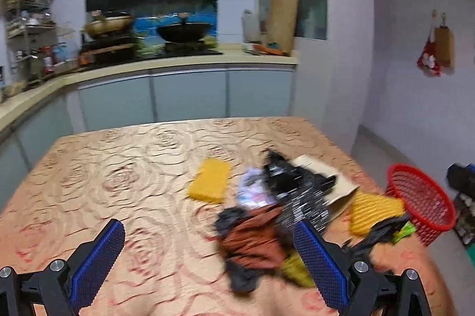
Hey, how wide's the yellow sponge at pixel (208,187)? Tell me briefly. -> The width across the yellow sponge at pixel (208,187) works out to 4.3 centimetres.
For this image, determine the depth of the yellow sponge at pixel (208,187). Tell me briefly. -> From the viewpoint of this photo, the yellow sponge at pixel (208,187) is 27.6 centimetres away.
